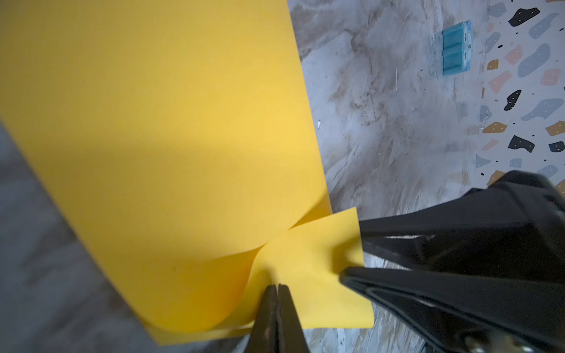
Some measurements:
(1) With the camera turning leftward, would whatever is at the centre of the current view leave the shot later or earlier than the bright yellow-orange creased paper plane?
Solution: earlier
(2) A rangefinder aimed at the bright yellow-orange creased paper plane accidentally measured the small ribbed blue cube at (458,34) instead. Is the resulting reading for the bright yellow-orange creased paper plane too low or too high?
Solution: too high
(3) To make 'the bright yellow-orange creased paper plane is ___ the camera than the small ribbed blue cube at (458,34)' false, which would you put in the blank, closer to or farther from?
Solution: farther from
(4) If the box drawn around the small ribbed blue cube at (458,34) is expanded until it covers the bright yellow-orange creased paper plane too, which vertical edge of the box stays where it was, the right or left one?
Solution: right
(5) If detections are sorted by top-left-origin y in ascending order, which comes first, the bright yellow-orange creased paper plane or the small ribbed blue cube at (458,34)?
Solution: the small ribbed blue cube
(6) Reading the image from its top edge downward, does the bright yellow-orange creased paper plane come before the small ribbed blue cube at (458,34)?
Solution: no
